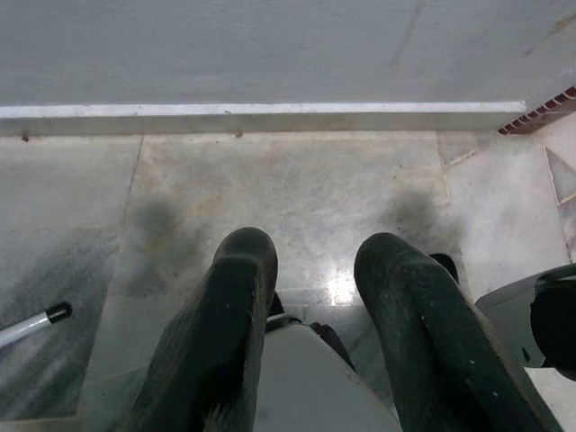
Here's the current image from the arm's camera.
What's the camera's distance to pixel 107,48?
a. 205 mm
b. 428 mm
b

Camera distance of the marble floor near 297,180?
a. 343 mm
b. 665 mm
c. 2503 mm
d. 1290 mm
b

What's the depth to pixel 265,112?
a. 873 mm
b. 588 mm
b

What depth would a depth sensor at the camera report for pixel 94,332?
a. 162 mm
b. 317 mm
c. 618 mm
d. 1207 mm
c

